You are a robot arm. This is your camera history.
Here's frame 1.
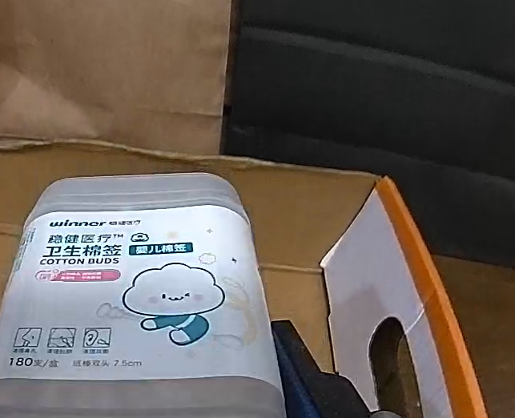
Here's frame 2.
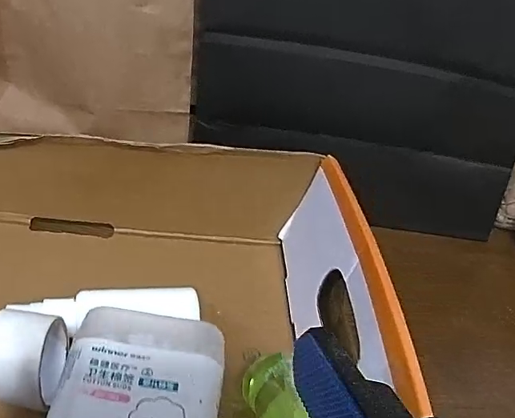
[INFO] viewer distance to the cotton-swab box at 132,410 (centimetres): 16.2
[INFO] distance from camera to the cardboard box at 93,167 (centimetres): 29.4
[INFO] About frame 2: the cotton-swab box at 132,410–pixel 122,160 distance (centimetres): 17.2
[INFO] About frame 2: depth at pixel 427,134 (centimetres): 34.5
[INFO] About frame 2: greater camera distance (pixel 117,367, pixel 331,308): pixel 331,308
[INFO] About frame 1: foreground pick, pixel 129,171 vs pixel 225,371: pixel 225,371
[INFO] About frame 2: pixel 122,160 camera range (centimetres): 29.3
